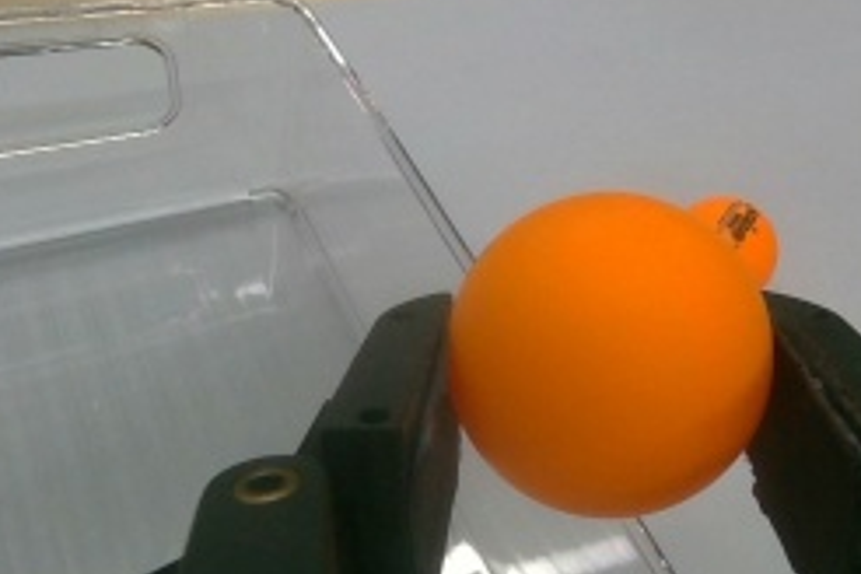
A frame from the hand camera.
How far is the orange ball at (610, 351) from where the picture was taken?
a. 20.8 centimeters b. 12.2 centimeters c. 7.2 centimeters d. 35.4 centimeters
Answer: c
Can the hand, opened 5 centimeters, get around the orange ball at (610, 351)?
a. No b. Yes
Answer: b
